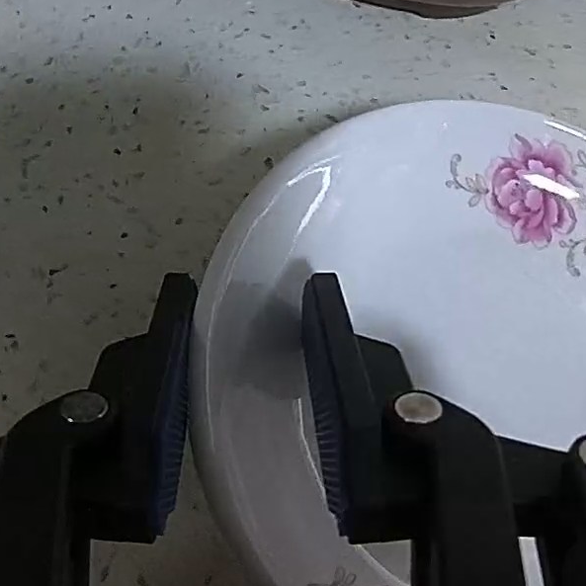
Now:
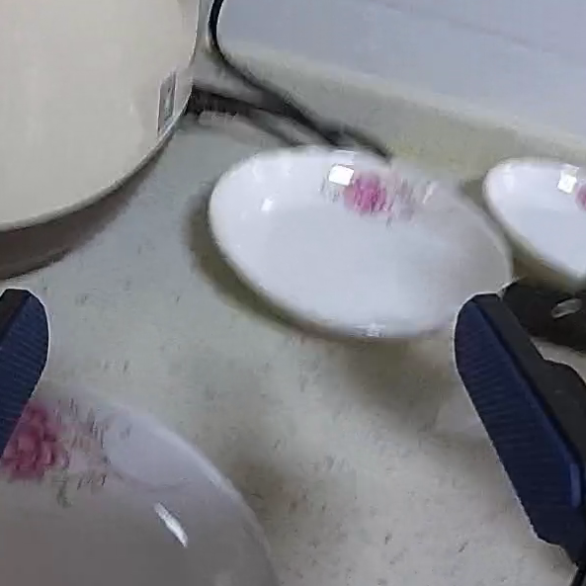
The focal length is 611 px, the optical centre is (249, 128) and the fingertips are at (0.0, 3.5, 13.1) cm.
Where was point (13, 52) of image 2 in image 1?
out of view
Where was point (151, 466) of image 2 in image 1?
out of view
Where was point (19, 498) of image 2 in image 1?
[524, 260]
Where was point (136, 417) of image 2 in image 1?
out of view
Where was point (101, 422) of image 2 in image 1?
out of view
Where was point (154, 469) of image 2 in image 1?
out of view
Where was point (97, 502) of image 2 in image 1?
out of view
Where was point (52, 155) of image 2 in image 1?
out of view
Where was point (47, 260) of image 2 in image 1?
[492, 6]
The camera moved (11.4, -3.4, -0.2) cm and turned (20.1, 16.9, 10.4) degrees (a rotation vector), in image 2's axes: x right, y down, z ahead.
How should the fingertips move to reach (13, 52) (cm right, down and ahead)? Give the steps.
Same point in image 1: out of view, so can't triangulate
Depth by eye ≈ 19.1 cm
Right of the camera ≈ -7.8 cm
Down from the camera ≈ -2.5 cm
Offset = (right, down, depth) - fingertips = (-7.8, -2.5, 19.1) - (0.0, 3.5, 13.1) = (-7.8, -6.0, 6.0) cm
Would the fingertips close on that exact spot? no
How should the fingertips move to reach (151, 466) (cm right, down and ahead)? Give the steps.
Same point in image 1: out of view, so can't triangulate
Depth by eye ≈ 16.0 cm
Right of the camera ≈ -2.9 cm
Down from the camera ≈ 10.1 cm
Offset = (right, down, depth) - fingertips = (-2.9, 10.1, 16.0) - (0.0, 3.5, 13.1) = (-2.9, 6.6, 2.9) cm
Would the fingertips close on that exact spot? no
